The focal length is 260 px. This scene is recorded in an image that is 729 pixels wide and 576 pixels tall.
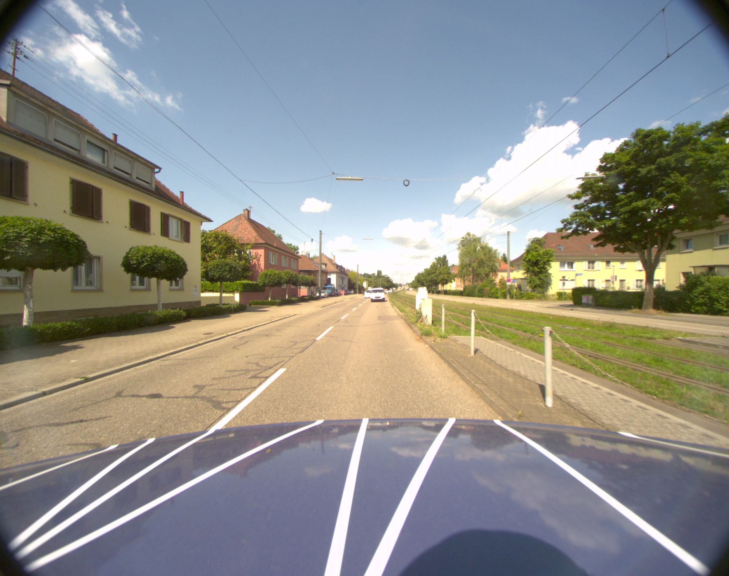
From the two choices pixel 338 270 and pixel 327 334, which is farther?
pixel 338 270

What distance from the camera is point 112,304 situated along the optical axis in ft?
40.0

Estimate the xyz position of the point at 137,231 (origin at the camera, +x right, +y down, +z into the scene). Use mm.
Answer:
(-12078, -3115, 13568)

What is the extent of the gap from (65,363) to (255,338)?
447 centimetres

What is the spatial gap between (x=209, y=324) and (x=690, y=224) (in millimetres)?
26576

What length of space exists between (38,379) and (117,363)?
118 cm

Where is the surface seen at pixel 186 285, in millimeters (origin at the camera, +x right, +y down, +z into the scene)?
(-11913, -335, 17022)

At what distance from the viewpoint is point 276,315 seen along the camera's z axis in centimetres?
1633

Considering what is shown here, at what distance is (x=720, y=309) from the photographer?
50.2ft

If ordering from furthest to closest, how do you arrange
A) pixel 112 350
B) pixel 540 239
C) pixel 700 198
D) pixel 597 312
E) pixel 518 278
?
pixel 518 278 → pixel 540 239 → pixel 597 312 → pixel 700 198 → pixel 112 350

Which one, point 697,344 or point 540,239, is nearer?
point 697,344

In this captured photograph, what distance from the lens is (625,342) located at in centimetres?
820

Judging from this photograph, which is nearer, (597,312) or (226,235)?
(597,312)

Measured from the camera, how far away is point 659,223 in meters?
15.3

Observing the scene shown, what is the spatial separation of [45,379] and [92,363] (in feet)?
3.65

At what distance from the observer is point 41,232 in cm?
722

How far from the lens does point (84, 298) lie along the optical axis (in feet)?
36.1

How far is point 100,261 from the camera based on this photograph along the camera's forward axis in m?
11.7

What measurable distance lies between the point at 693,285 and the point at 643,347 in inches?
621

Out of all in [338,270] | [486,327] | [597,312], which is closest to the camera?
[486,327]

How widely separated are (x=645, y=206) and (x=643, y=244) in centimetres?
638

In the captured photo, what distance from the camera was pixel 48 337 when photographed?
7104 mm

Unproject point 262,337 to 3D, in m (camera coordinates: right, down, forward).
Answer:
(-3.82, 1.72, 9.48)
